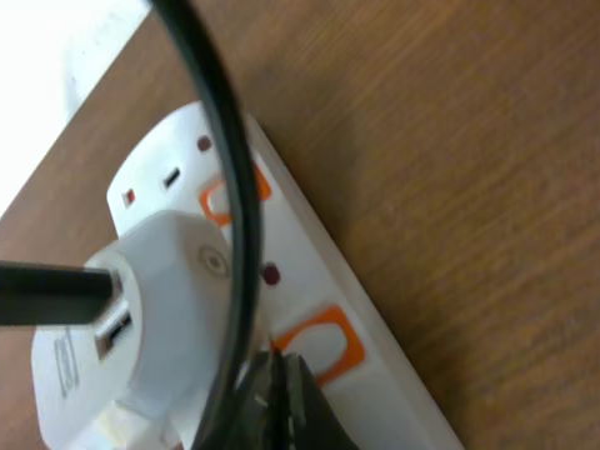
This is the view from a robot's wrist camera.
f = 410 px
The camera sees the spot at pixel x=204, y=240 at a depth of 9.6 centimetres.
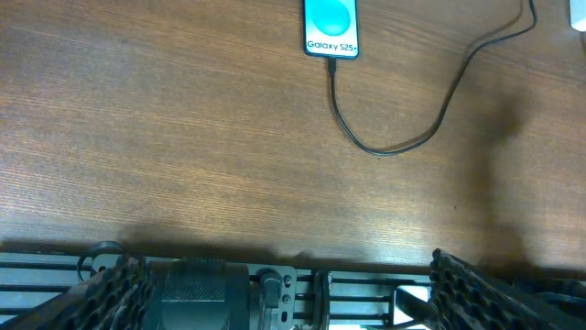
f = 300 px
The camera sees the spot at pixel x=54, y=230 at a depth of 29.7 centimetres.
